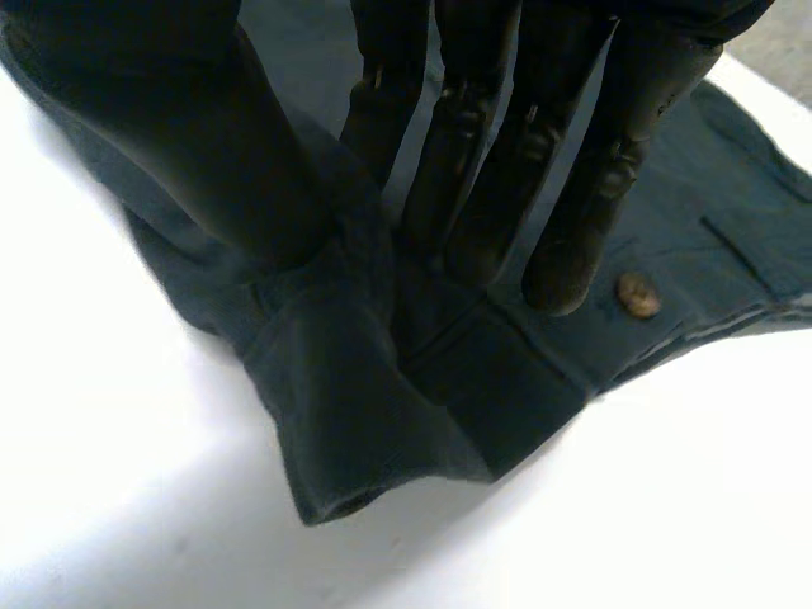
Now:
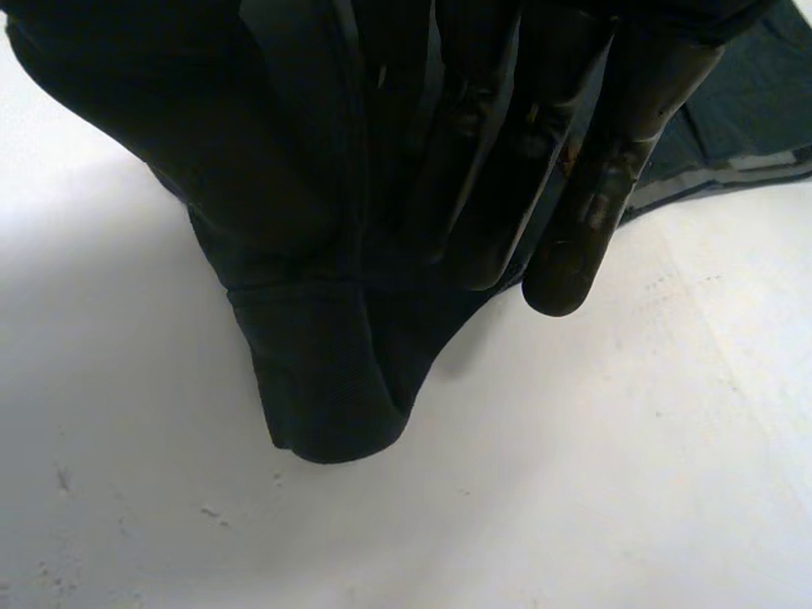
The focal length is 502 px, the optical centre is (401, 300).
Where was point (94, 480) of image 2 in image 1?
[207, 550]
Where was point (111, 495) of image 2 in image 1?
[222, 567]
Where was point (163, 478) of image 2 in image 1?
[272, 550]
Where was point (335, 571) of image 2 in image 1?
out of view
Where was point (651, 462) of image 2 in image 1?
[787, 551]
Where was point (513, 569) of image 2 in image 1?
out of view
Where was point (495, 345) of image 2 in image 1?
[581, 421]
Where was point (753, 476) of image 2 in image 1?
out of view
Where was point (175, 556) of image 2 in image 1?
out of view
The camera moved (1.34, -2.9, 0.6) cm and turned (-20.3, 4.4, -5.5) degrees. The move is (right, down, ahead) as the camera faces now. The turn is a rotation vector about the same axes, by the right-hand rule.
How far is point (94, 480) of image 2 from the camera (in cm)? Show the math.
In image 1: (207, 550)
Lens distortion: small
Corrected for the turn = (207, 550) rotated by (20.3, -4.4, 5.5) degrees = (169, 339)
Shift in y = 339 - 480 = -141 px
Pixels from centre = 339 - 300 = 39 px
Depth = (focal length · move down - pixels from centre · move ahead) / shift = (502 · (-2.9) - 39 · 0.6) / (-141) = (-1455.8 - 23.4) / (-141) = -1479.2 / (-141) = 10.5 cm
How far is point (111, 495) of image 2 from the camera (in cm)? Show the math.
In image 1: (222, 567)
Lens distortion: small
Corrected for the turn = (222, 567) rotated by (20.3, -4.4, 5.5) degrees = (184, 355)
Shift in y = 355 - 495 = -140 px
Pixels from centre = 355 - 300 = 55 px
Depth = (focal length · move down - pixels from centre · move ahead) / shift = (502 · (-2.9) - 55 · 0.6) / (-140) = (-1455.8 - 33) / (-140) = -1488.8 / (-140) = 10.6 cm
